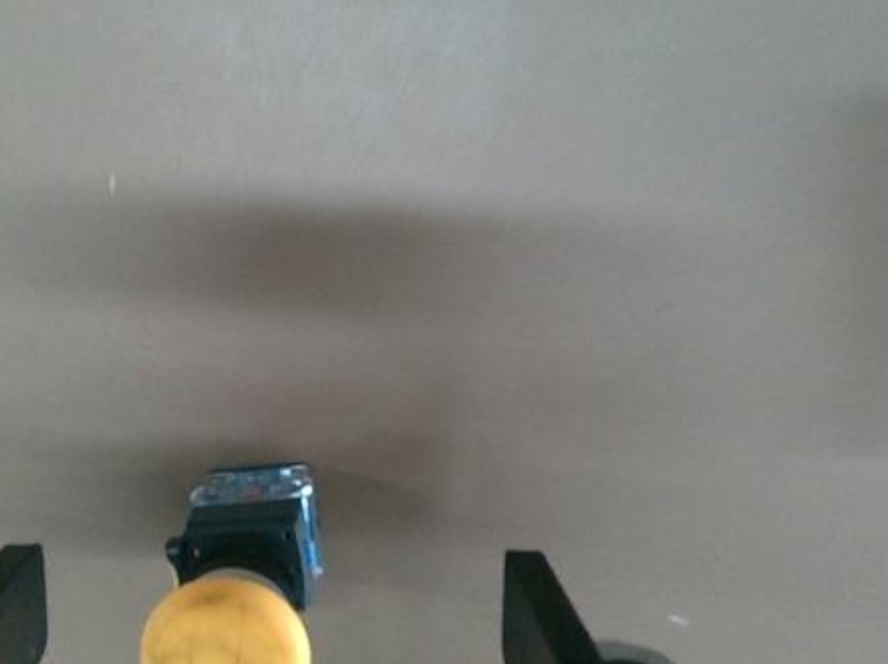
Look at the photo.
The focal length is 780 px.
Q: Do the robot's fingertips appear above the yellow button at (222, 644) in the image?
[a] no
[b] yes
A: b
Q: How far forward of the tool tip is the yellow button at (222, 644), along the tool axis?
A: 0.010 meters.
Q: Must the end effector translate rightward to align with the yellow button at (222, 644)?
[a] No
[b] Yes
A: a
